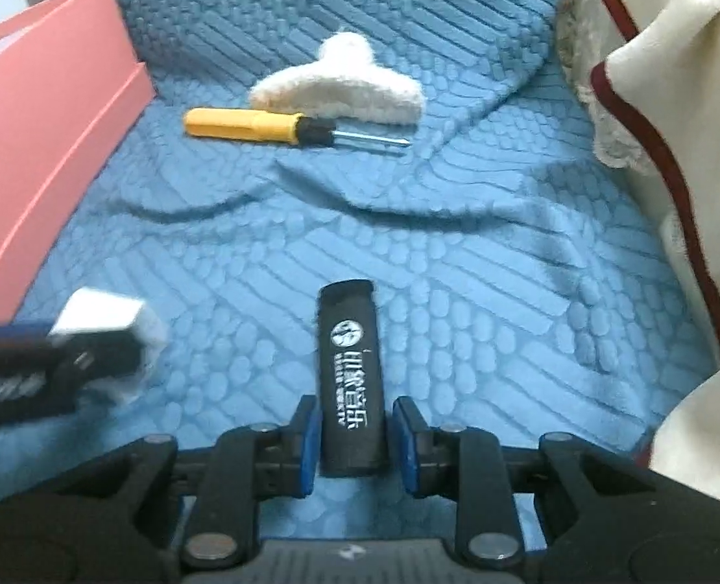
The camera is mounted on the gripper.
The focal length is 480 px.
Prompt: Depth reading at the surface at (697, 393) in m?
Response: around 0.136 m

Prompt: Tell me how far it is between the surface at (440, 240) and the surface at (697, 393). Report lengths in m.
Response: around 0.137 m

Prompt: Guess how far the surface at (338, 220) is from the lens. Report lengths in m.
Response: around 0.243 m

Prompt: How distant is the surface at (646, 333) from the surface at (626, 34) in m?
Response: around 0.169 m

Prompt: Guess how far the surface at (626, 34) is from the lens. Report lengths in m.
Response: around 0.215 m

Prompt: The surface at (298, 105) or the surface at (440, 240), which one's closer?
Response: the surface at (440, 240)

